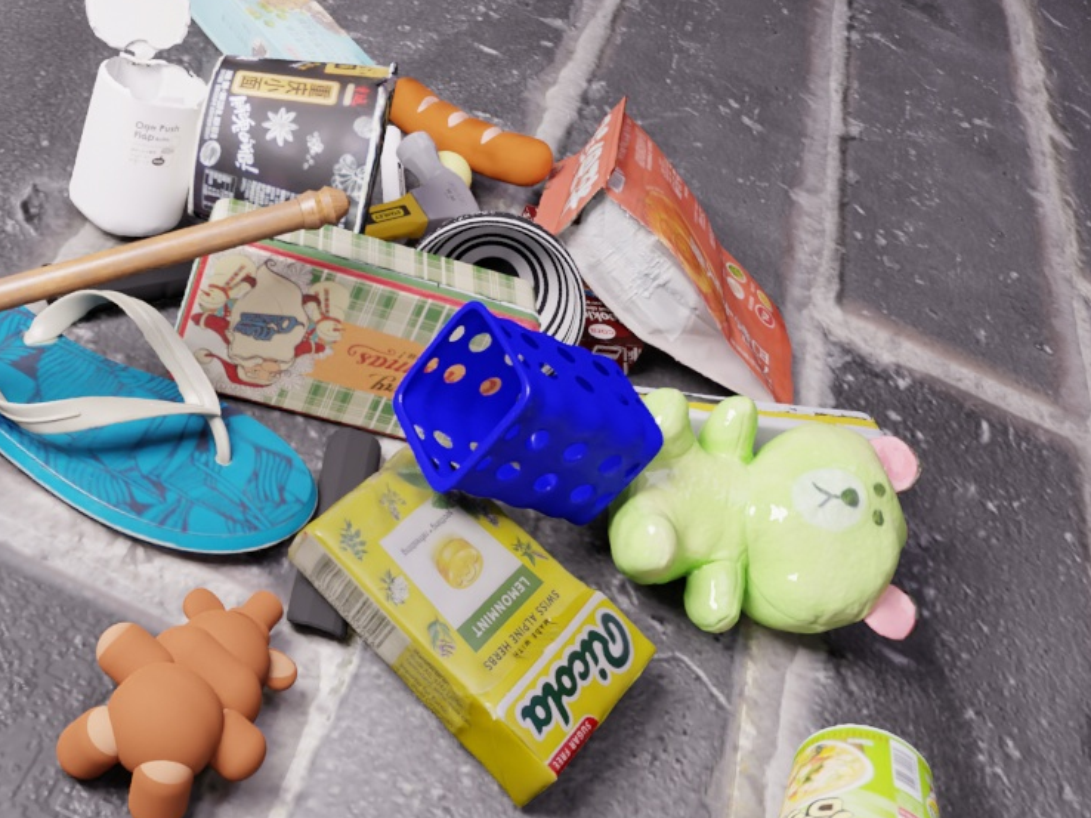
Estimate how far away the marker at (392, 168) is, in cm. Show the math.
Edge pixels: (388, 126), (393, 201)
Real span parallel to the image plane: about 5.7 cm
Apparent span = sqrt((393 - 388)^2 + (201 - 126)^2) = 75 px
Focal length: about 1360 px
Distance from the camera = focal length * real span / apparent span = 1360 * 5.7 / 75 = 103.4 cm
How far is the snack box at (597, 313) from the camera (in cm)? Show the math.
Edge pixels: (523, 214), (637, 361)
Real span parallel to the image plane: about 13.4 cm
Apparent span = sqrt((637 - 523)^2 + (361 - 214)^2) = 186 px
Distance from the camera = focal length * real span / apparent span = 1360 * 13.4 / 186 = 98.0 cm
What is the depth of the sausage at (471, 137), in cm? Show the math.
Edge pixels: (391, 99), (548, 176)
Real span parallel to the image plane: about 13.5 cm
Apparent span = sqrt((548 - 391)^2 + (176 - 99)^2) = 175 px
Distance from the camera = focal length * real span / apparent span = 1360 * 13.5 / 175 = 104.9 cm
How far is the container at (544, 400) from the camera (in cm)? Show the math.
Edge pixels: (405, 374), (638, 475)
Real span parallel to the image plane: about 14.2 cm
Apparent span = sqrt((638 - 405)^2 + (475 - 374)^2) = 254 px
Distance from the camera = focal length * real span / apparent span = 1360 * 14.2 / 254 = 76.0 cm
